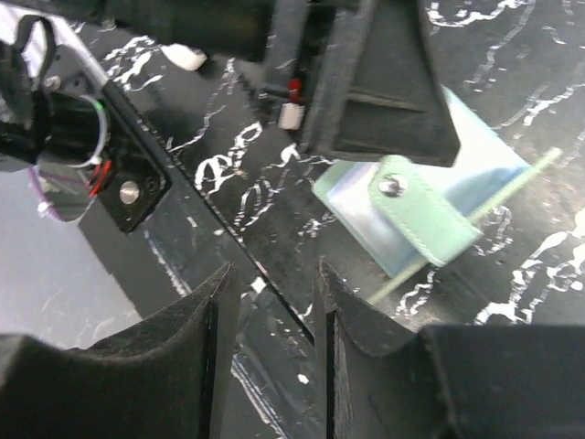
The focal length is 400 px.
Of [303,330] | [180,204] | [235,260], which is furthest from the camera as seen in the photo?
[180,204]

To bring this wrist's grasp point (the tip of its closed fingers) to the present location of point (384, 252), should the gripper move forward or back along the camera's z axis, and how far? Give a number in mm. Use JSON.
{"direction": "forward", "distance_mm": 96}

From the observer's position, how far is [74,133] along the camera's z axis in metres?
0.325

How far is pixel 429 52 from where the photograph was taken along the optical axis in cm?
15.0

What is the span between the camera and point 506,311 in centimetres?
22.9

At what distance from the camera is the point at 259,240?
299mm

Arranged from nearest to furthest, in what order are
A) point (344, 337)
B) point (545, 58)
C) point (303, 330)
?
point (344, 337) < point (545, 58) < point (303, 330)

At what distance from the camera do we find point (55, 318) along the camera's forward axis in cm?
40.6

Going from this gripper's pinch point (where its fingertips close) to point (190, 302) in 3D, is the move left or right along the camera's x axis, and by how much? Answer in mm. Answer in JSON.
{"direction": "left", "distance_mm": 19}

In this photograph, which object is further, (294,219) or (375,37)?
(294,219)

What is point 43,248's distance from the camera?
0.413 m

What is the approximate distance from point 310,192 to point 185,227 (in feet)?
0.387

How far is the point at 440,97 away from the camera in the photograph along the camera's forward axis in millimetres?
162

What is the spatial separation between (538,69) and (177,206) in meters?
0.273

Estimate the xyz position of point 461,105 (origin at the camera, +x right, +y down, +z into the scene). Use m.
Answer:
(0.101, -0.068, 0.237)

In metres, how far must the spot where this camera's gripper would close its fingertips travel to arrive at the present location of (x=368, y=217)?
0.118

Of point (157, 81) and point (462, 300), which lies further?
point (157, 81)

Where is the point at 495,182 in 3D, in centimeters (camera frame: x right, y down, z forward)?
(11.6, -2.1, 22.5)

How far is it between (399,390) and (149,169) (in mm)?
332

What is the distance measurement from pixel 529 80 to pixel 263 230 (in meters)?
0.194

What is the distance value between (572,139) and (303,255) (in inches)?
6.94

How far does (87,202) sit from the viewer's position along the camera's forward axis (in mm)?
380

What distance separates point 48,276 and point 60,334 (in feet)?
0.199

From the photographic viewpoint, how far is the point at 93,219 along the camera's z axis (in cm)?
37.7

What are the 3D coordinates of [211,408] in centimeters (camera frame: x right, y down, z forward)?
(-2.0, 4.6, 9.6)

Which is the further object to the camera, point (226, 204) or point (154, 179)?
point (154, 179)

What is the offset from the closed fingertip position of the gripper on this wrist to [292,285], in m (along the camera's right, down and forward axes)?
(0.007, 0.029, 0.138)
